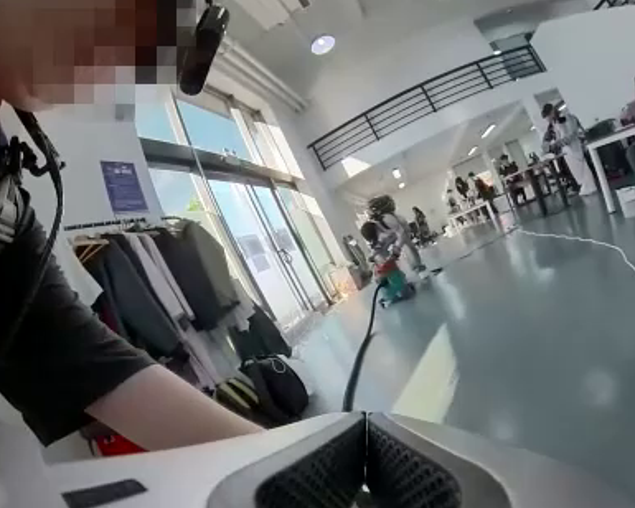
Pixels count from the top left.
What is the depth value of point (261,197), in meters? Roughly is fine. 4.15m.
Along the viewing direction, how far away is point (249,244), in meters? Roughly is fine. Point (249,244) sits about 3.37m away.
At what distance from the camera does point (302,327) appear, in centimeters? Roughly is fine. It's 324cm away.
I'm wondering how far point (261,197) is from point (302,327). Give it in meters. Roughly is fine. approx 2.21m
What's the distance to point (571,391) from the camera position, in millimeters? It's about 457mm away.
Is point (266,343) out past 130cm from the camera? Yes
